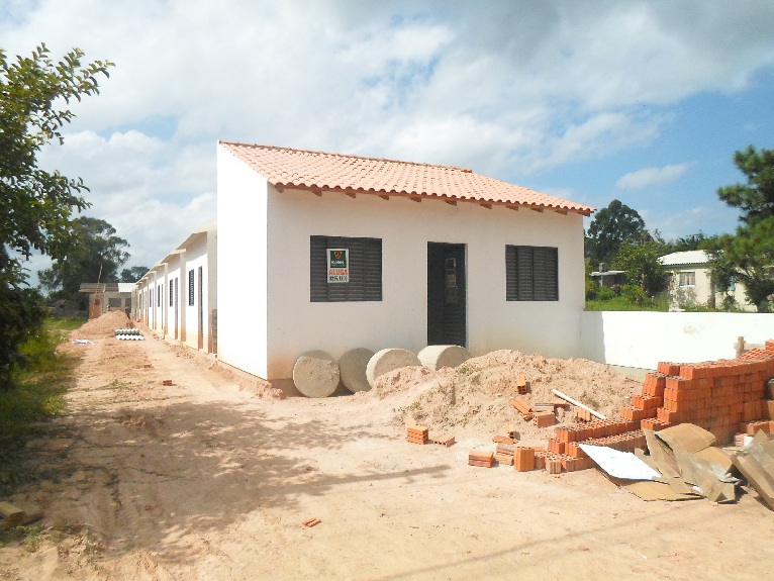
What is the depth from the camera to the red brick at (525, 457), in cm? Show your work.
Edge pixels: (523, 446), (523, 471)
Physical size parallel to the image plane ≈ 22.5 cm
Size in the image = 471 - 446 = 25 px
Focal length ≈ 560 px
Depth = focal length · physical size / size in the image = 560 · 22.5 / 25 = 504.0 cm
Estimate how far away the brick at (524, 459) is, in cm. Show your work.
Edge pixels: (523, 446), (523, 471)
Physical size parallel to the image plane ≈ 22.5 cm
Size in the image = 471 - 446 = 25 px
Depth = focal length · physical size / size in the image = 560 · 22.5 / 25 = 504.0 cm
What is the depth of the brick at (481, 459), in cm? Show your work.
Edge pixels: (468, 458), (495, 459)
Physical size parallel to the image plane ≈ 23.4 cm
Size in the image = √((495 - 468)² + (459 - 458)²) = 27 px
Depth = focal length · physical size / size in the image = 560 · 23.4 / 27 = 485.3 cm
